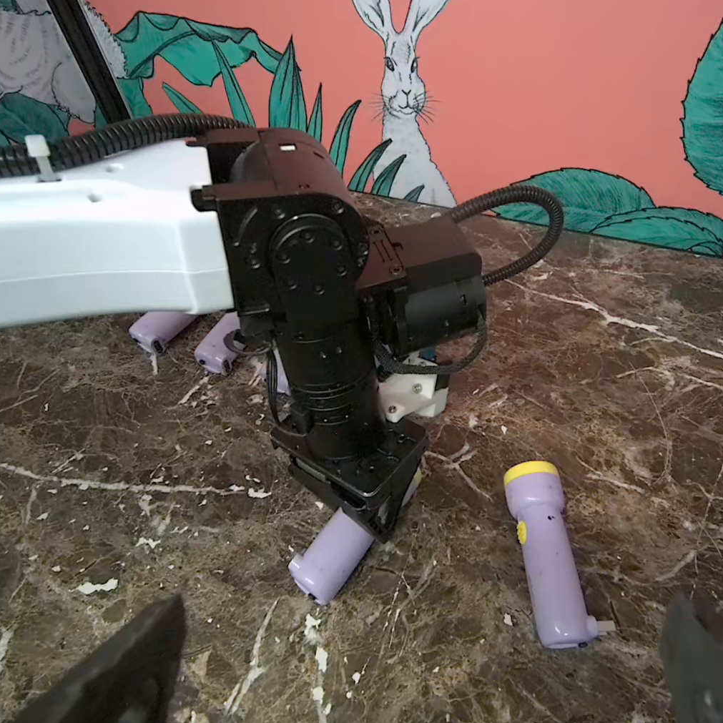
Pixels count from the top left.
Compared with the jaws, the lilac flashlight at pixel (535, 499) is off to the right.
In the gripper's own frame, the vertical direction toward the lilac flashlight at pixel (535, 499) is down.
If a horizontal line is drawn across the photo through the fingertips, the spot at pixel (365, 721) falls below it.
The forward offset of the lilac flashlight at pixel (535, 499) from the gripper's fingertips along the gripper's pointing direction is 22.5 cm.
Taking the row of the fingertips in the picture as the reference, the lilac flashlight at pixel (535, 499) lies above it.
